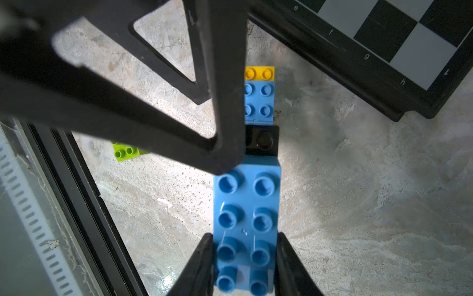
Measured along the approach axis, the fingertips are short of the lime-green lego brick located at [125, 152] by 12.2 cm.
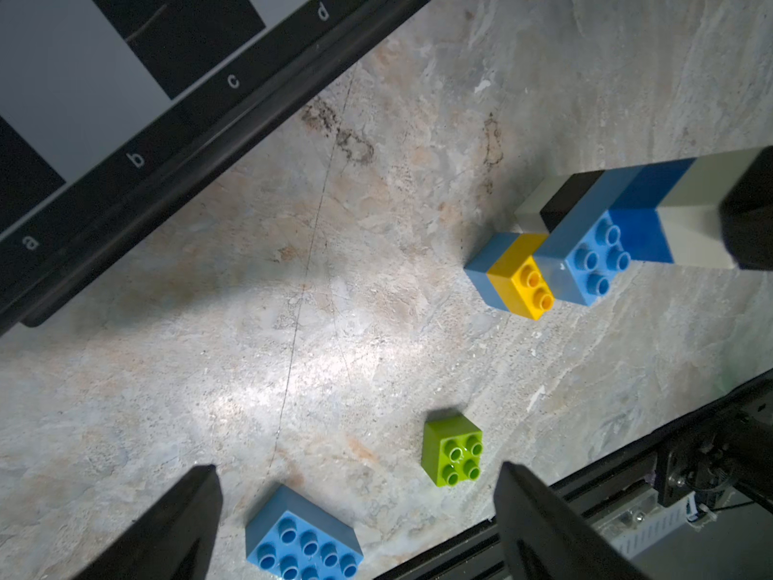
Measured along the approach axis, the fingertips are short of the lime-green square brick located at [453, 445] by 7.6 cm.
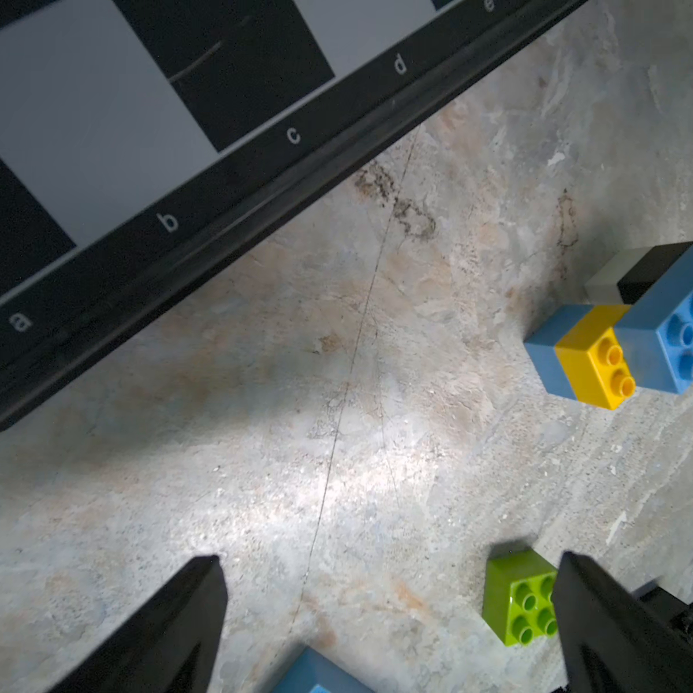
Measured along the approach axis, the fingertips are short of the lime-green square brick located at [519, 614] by 5.3 cm.
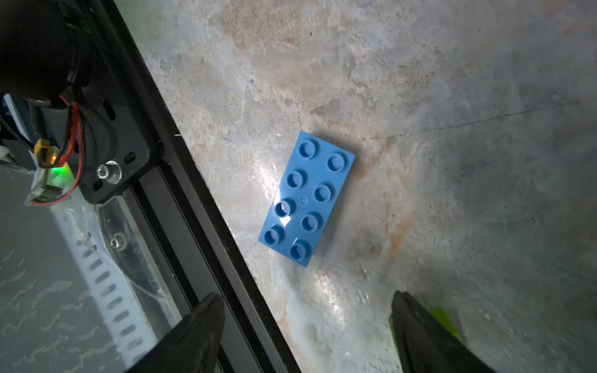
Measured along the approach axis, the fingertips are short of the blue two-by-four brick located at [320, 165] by 4.2 cm.
